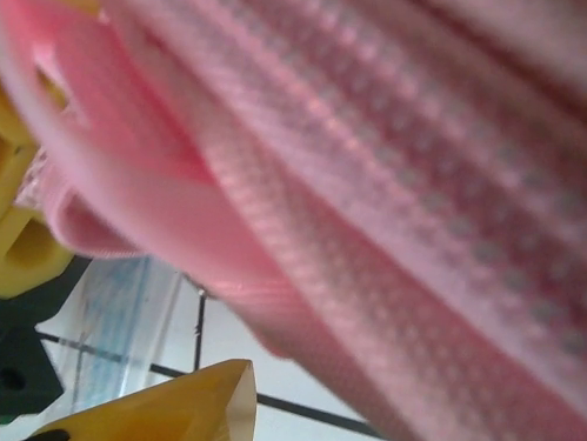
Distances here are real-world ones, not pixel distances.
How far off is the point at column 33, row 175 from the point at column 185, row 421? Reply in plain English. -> I'd say 2 inches.
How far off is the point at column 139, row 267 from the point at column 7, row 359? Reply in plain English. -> I'd say 5 inches.
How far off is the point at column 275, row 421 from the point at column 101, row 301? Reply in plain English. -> I'd say 5 inches.
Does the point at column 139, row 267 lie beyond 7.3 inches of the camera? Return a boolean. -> true
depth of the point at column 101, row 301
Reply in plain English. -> It's 10 inches away.
